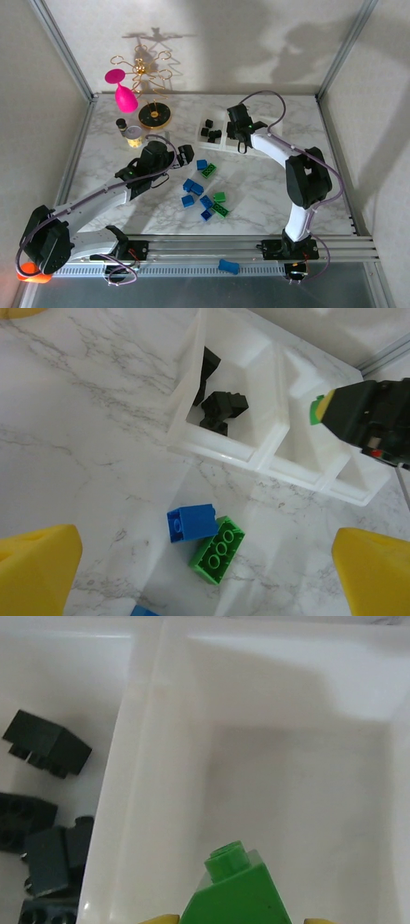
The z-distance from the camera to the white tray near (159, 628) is 0.155 m.
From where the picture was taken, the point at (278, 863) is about 0.191 m away.
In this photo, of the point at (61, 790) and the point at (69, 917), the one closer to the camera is the point at (69, 917).
